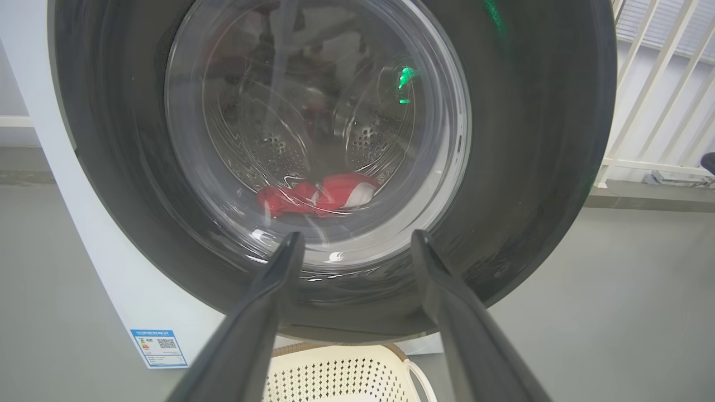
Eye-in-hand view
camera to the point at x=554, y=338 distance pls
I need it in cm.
The distance between the lens and the point at x=554, y=338 is 61.6 centimeters.
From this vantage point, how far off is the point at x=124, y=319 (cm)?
The point at x=124, y=319 lies at roughly 39.5 centimeters from the camera.
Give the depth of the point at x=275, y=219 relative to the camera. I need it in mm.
The camera sees the point at x=275, y=219 at a depth of 377 millimeters.
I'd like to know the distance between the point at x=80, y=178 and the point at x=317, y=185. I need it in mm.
The vector from the point at x=80, y=178 to the point at x=317, y=185 has a length of 275 millimeters.
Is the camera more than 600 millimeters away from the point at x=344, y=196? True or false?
false
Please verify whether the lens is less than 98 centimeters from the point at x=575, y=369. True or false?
true
